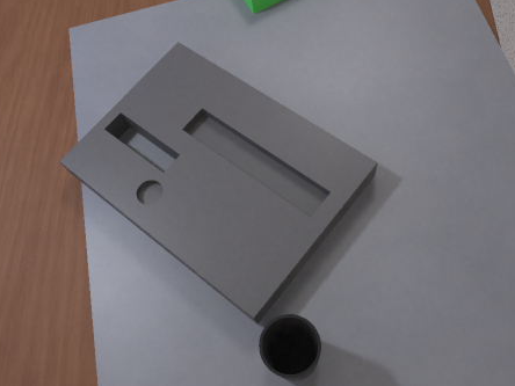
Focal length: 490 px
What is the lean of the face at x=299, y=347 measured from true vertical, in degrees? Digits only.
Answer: 90
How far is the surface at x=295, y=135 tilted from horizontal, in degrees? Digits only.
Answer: 0
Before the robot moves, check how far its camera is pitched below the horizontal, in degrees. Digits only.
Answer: 64
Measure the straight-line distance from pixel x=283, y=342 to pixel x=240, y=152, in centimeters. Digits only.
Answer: 14.8
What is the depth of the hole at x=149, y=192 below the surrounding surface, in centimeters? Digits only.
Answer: 0.6
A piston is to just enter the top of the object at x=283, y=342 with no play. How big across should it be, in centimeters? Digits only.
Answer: 3.3
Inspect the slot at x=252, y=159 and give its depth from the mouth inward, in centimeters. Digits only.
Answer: 0.9
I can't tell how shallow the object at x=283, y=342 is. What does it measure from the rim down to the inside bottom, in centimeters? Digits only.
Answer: 5.0
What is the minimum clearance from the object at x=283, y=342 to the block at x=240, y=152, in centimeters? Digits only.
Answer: 1.6
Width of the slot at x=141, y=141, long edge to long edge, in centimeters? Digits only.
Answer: 1.9
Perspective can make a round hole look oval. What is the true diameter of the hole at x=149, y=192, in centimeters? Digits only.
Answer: 2.1
